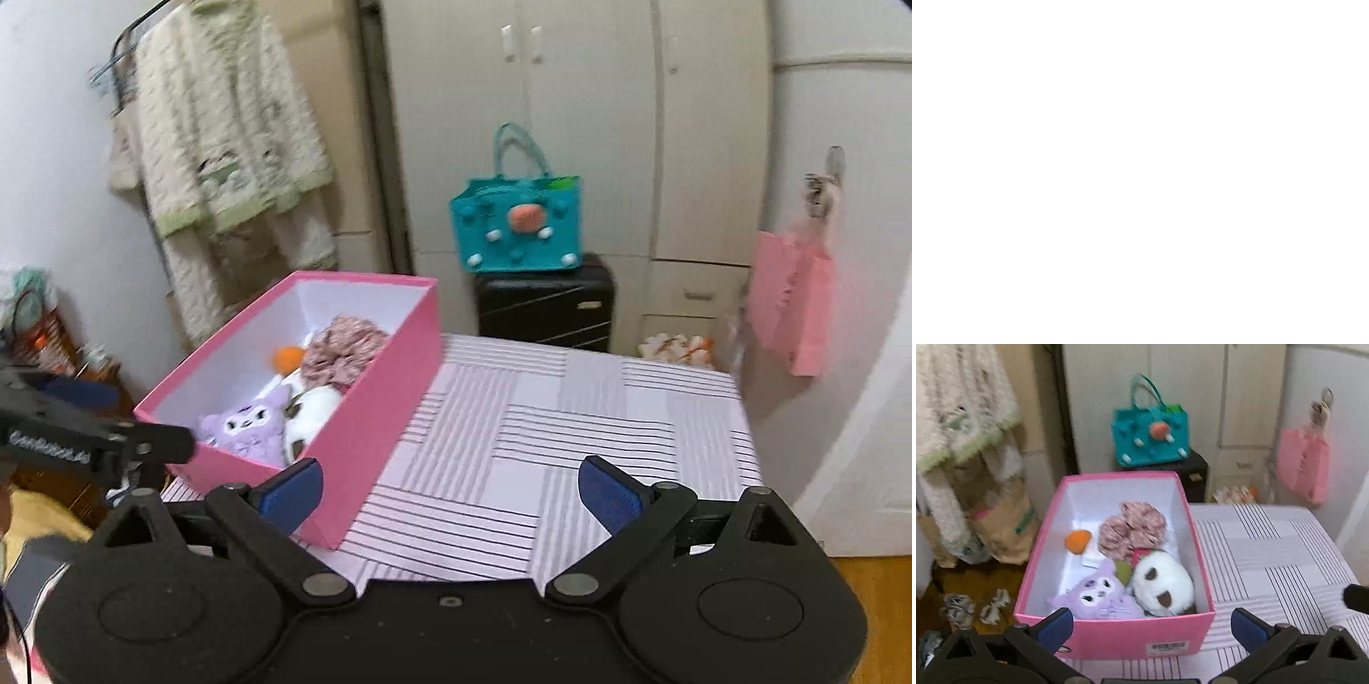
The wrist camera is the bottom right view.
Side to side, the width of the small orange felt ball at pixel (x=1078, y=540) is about 39 mm.
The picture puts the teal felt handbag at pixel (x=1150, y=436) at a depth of 892 mm.
